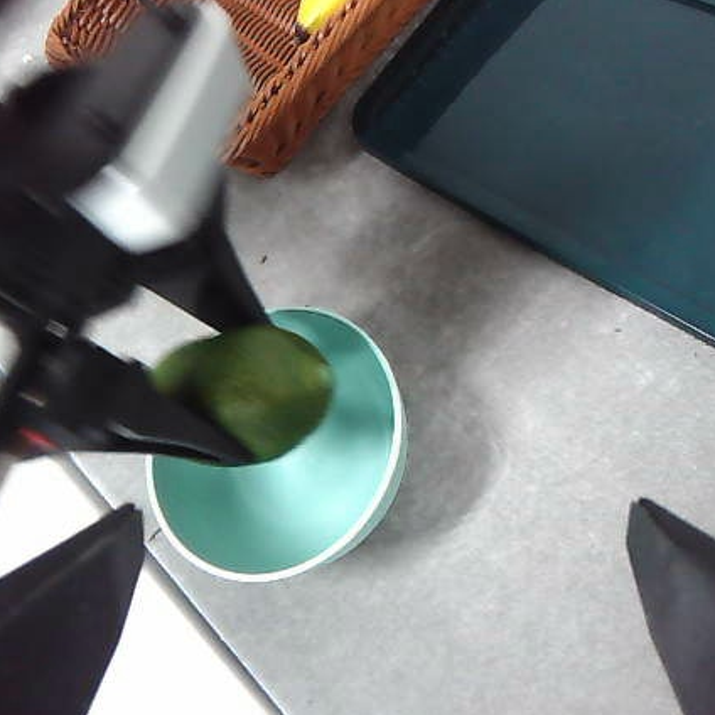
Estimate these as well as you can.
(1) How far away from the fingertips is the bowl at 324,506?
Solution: 23.9 centimetres
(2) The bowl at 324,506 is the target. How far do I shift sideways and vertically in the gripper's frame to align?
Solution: 2.9 centimetres left; 12.8 centimetres down
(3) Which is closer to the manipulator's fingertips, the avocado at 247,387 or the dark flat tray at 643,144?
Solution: The avocado
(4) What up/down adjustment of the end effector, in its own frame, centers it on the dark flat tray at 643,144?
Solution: 2.8 centimetres up
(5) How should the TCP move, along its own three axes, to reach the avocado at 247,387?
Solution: 5.0 centimetres left; 3.9 centimetres down; 14.1 centimetres forward
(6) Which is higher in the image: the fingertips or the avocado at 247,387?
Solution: The avocado at 247,387
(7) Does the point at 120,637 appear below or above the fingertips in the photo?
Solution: Below
